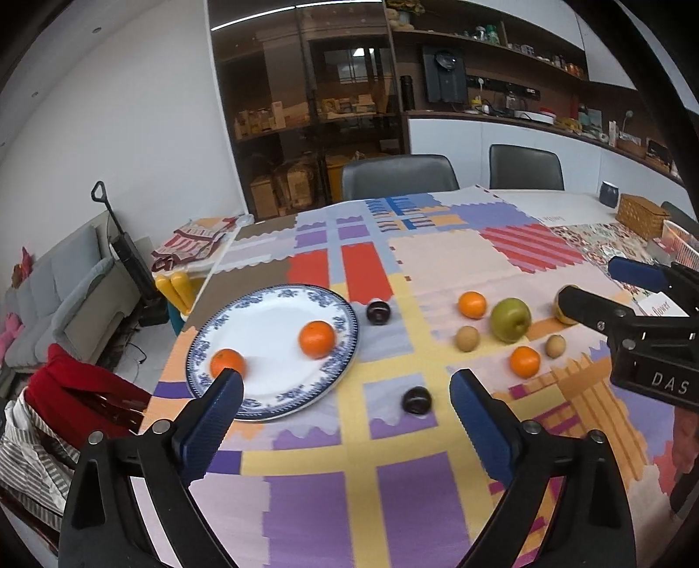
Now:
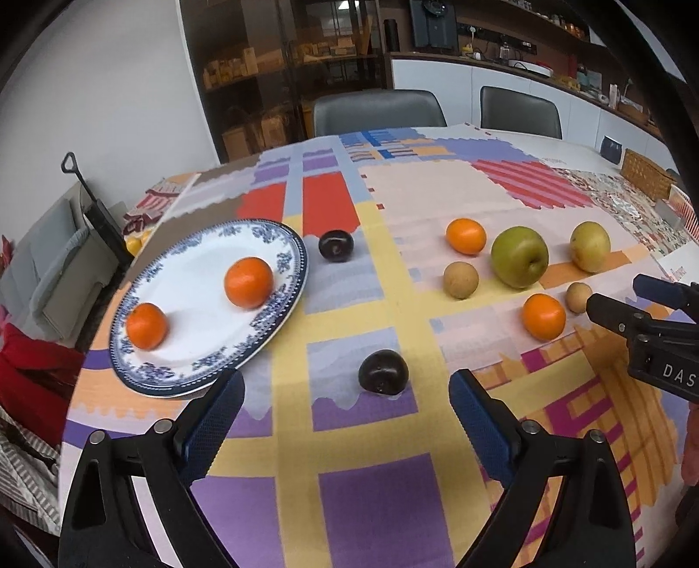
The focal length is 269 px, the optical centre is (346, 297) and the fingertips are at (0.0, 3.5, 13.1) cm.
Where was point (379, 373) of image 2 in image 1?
[414, 401]
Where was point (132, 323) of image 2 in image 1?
[216, 364]
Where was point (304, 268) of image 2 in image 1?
[357, 329]
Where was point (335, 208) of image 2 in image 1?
[372, 278]
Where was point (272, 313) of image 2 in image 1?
[338, 362]
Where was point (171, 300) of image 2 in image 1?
[245, 347]
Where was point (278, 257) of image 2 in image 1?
[334, 320]
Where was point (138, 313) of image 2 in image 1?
[224, 357]
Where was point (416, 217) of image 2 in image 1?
[436, 288]
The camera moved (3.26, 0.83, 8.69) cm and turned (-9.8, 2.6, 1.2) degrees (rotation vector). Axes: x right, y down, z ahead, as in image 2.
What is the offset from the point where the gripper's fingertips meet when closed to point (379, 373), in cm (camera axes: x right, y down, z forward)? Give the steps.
In image 1: (414, 401)
Lens distortion: too large to triangulate
Depth ≈ 13.9 cm
Right of the camera ≈ 1.7 cm
Down from the camera ≈ 4.1 cm
From the fingertips = (right, down, depth) - fingertips = (1.7, 4.1, 13.9) - (0.0, 3.5, 13.1) = (1.7, 0.6, 0.8) cm
Between the fingers? maybe
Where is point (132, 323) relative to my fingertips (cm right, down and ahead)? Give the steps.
In image 1: (216, 364)
Lens distortion: too large to triangulate
Depth ≈ 16.9 cm
Right of the camera ≈ -17.7 cm
Down from the camera ≈ 2.2 cm
From the fingertips = (right, down, depth) - fingertips = (-17.7, 2.2, 16.9) - (0.0, 3.5, 13.1) = (-17.7, -1.3, 3.8) cm
Between the fingers? no
